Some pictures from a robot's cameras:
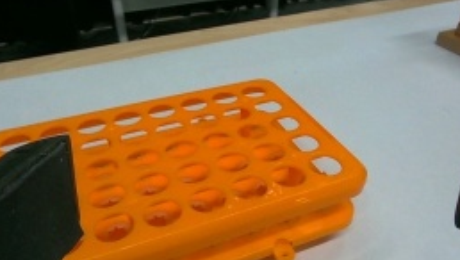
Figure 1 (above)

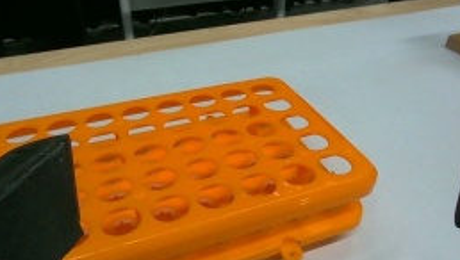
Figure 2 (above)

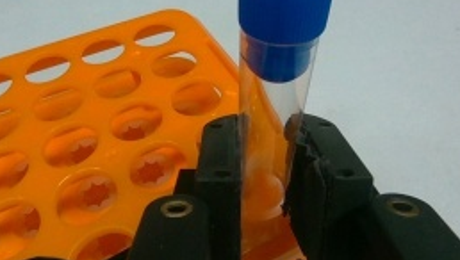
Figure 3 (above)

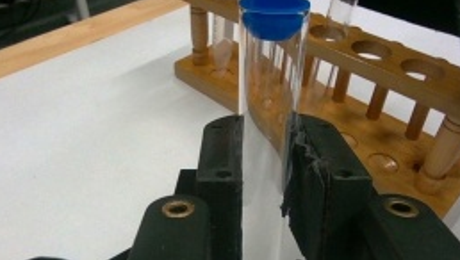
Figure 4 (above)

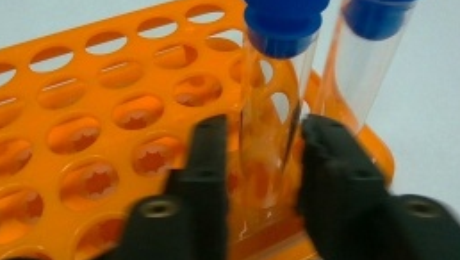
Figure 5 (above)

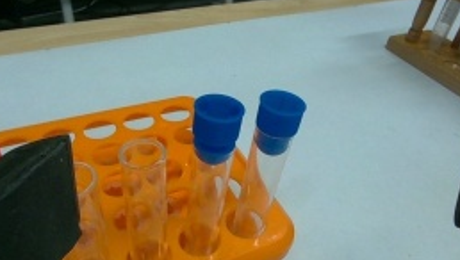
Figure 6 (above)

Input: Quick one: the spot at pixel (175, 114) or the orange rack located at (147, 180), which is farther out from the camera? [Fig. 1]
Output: spot at pixel (175, 114)
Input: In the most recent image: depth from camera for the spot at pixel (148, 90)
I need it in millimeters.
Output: 338
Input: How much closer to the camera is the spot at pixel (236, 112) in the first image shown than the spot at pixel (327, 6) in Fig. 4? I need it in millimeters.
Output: 201
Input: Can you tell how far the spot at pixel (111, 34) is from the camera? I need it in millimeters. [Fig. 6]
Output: 452
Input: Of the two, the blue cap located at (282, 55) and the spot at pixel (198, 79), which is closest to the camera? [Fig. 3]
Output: blue cap located at (282, 55)
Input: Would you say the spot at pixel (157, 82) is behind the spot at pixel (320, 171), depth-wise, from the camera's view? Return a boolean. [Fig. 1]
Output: true
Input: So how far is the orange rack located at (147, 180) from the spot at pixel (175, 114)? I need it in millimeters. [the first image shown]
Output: 63
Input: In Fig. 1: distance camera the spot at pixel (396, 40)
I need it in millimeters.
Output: 478
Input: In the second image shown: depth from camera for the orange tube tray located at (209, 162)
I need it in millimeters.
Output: 211
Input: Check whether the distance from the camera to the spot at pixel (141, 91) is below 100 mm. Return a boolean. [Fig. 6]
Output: false
